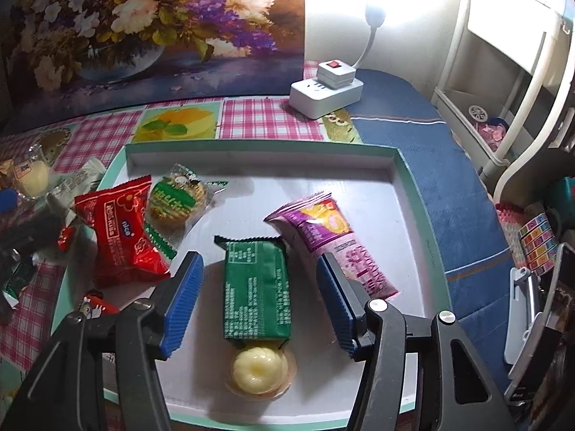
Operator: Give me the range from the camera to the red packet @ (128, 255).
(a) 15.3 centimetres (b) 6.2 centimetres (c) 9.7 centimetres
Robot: (a)
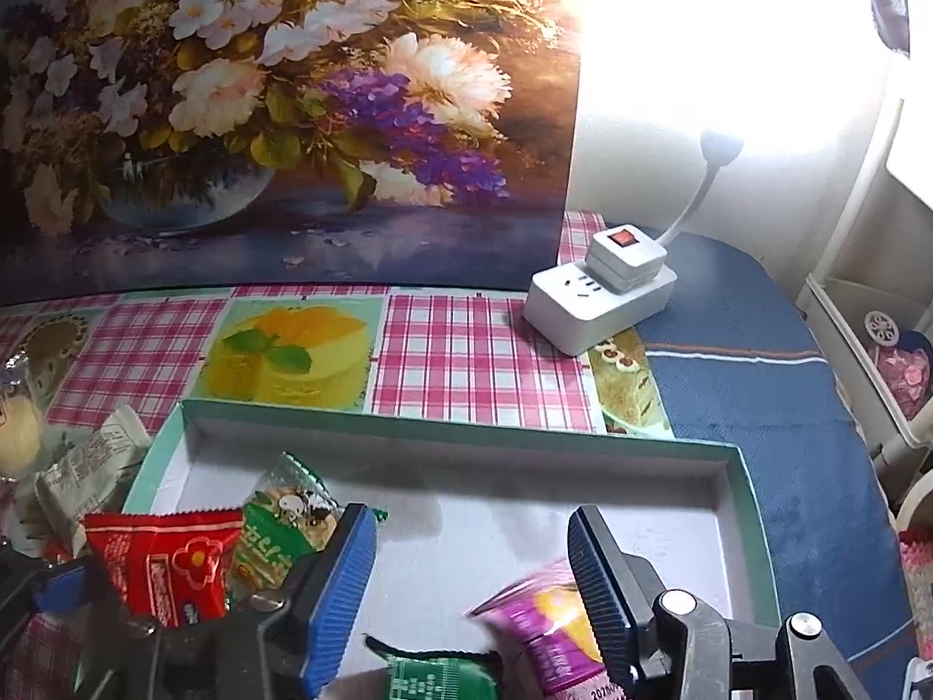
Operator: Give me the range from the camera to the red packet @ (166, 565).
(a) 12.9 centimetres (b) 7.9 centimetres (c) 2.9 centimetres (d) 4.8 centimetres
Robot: (a)
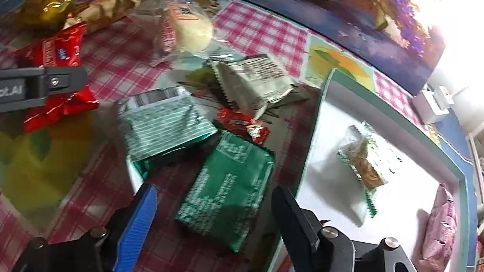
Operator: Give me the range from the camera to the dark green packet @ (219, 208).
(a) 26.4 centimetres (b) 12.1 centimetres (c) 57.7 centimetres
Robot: (b)
